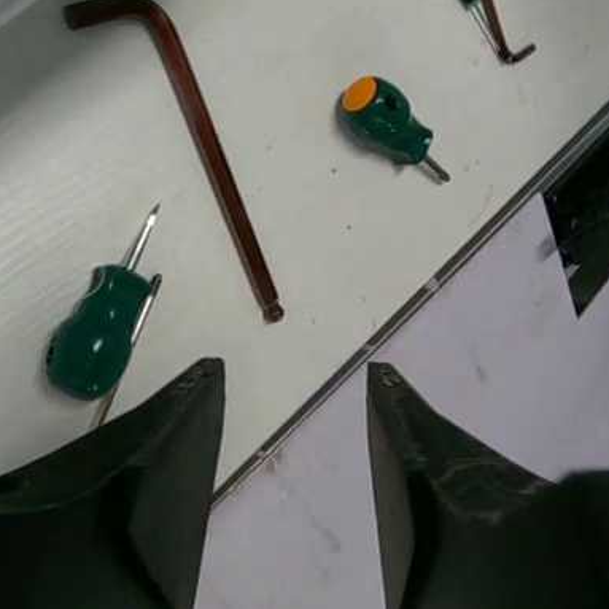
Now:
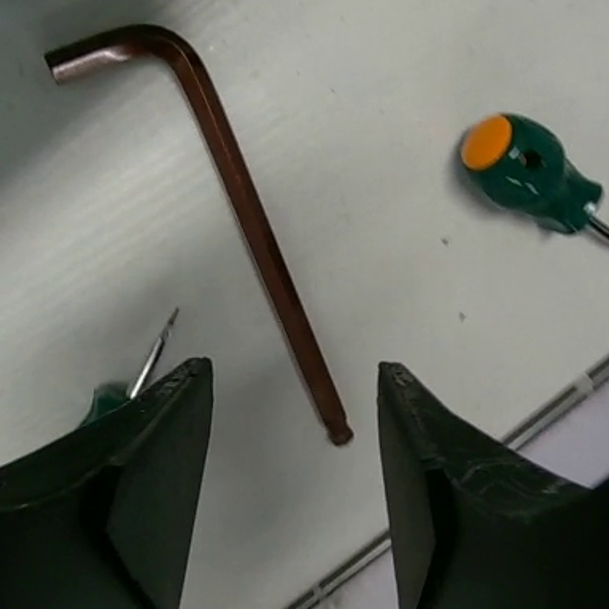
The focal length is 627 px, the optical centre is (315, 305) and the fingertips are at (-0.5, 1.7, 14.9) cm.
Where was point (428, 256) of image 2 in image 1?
[323, 181]
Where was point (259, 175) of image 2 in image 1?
[212, 110]
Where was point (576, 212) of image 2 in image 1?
[419, 145]
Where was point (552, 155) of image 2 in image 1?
[403, 103]
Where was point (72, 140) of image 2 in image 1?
[77, 72]
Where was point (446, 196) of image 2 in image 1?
[332, 136]
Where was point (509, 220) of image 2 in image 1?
[373, 157]
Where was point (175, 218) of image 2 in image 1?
[153, 138]
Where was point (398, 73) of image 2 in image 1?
[297, 49]
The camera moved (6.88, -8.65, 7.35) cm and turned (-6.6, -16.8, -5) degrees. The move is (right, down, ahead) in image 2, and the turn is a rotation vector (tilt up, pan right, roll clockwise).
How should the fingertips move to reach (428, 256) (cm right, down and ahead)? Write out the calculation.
Same point in image 1: (323, 181)
Lens distortion: small
With the camera's turn undone = (323, 181) rotated by (6.6, 16.8, 5) degrees = (532, 105)
Shift in y = 105 - 256 = -151 px
Pixels from centre = 105 - 305 = -200 px
Depth = (focal length * move down - pixels from centre * move ahead) / shift = (627 * (-8.65) - (-200) * 7.35) / (-151) = (-5423.55 - (-1470)) / (-151) = -3953.55 / (-151) = 26.2 cm
Right of the camera = (x - centre x) * depth / focal length = (428 - 315) * 26.2 / 627 = 4.7 cm
Down from the camera = (y - centre y) * depth / focal length = (256 - 305) * 26.2 / 627 = -2.0 cm
Offset = (right, down, depth) - fingertips = (4.7, -2.0, 26.2) - (-0.5, 1.7, 14.9) = (5.2, -3.7, 11.3) cm
Would the fingertips close on that exact spot? no
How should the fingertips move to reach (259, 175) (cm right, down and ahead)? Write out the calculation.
Same point in image 1: (212, 110)
Lens distortion: small
With the camera's turn undone = (212, 110) rotated by (6.6, 16.8, 5) degrees = (418, 27)
Shift in x = 418 - 259 = 159 px
Pixels from centre = 418 - 315 = 103 px
Depth = (focal length * move right - pixels from centre * move ahead) / shift = (627 * 6.88 - 103 * 7.35) / 159 = (4313.76 - 757.05) / 159 = 3556.71 / 159 = 22.4 cm
Right of the camera = (x - centre x) * depth / focal length = (259 - 315) * 22.4 / 627 = -2.0 cm
Down from the camera = (y - centre y) * depth / focal length = (175 - 305) * 22.4 / 627 = -4.6 cm
Offset = (right, down, depth) - fingertips = (-2.0, -4.6, 22.4) - (-0.5, 1.7, 14.9) = (-1.5, -6.3, 7.5) cm
Would the fingertips close on that exact spot? no
